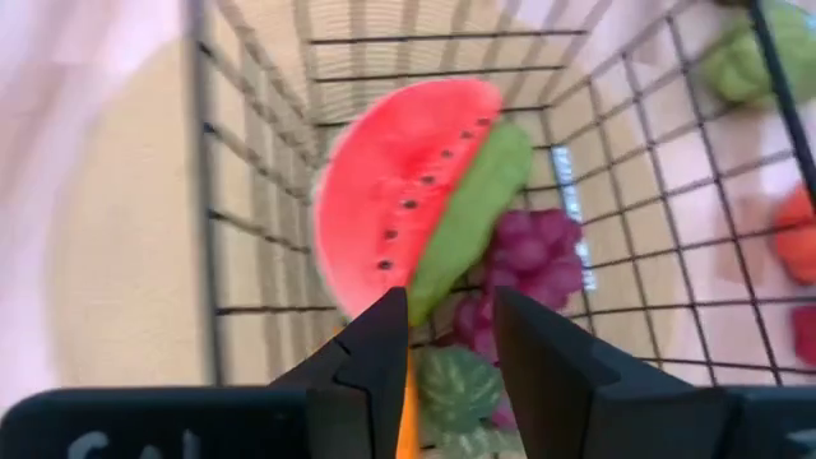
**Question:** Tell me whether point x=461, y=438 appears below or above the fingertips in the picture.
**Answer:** below

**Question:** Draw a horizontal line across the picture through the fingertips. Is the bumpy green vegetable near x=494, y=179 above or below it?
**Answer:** above

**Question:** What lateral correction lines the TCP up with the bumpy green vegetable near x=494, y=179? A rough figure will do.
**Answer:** 3 cm to the right

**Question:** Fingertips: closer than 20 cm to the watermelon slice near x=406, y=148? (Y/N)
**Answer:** Y

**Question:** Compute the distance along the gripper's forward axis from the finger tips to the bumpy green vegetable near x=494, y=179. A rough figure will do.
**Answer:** 12 cm

